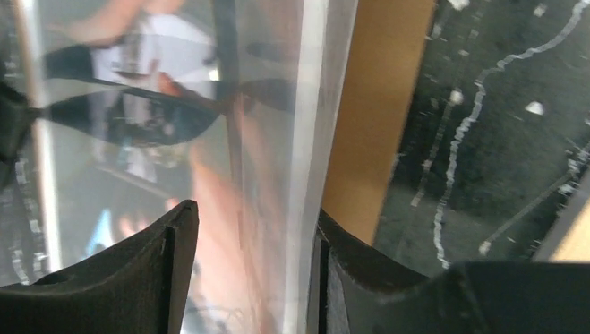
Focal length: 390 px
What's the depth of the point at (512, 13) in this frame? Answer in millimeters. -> 140
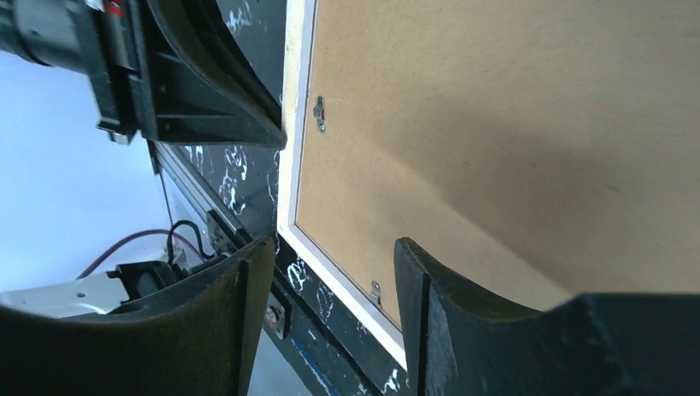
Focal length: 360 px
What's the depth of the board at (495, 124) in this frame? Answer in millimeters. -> 146
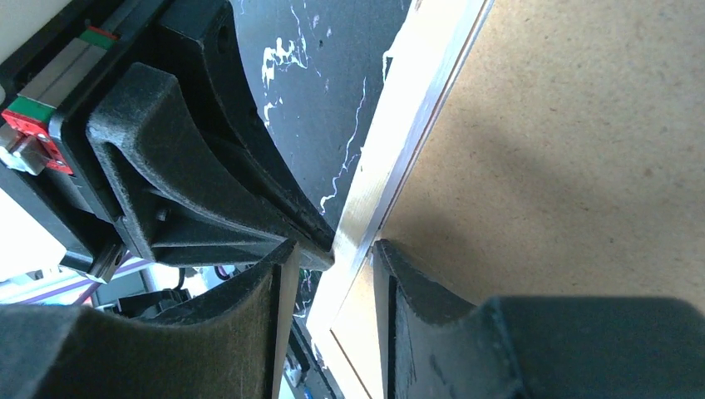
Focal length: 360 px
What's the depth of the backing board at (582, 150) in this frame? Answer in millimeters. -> 77
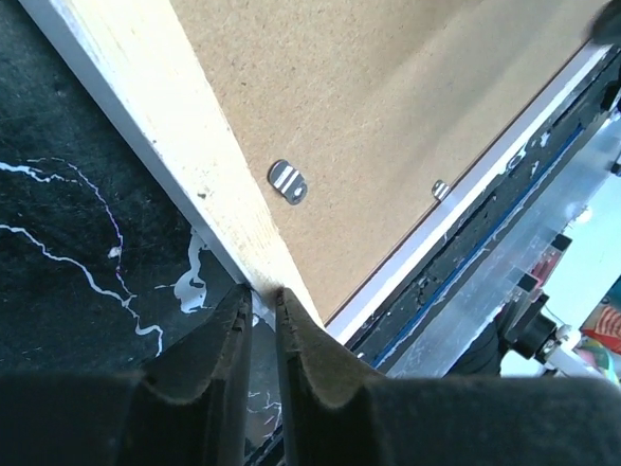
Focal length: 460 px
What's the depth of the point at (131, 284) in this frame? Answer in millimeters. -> 122
